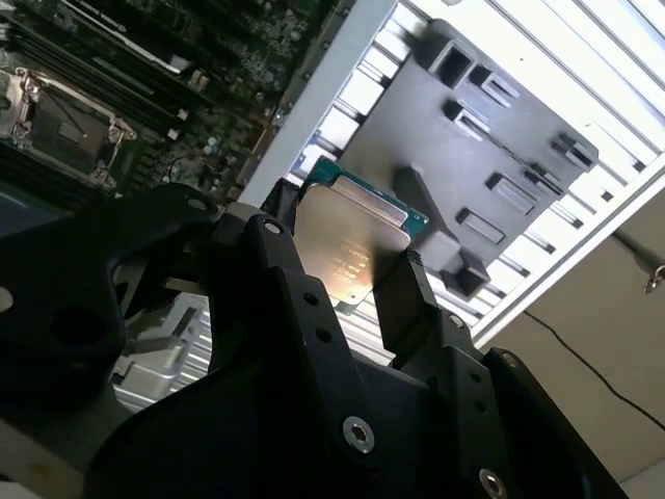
distance from camera to the point at [110, 304] ... 67 mm.
the point at [314, 308] distance from viewpoint ... 84 mm.
depth at the point at [313, 348] ... 73 mm.
the point at [256, 75] depth from viewpoint ... 351 mm.
the point at [581, 84] observed depth ... 385 mm.
distance between the point at [581, 84] and the point at [637, 422] ... 2363 mm.
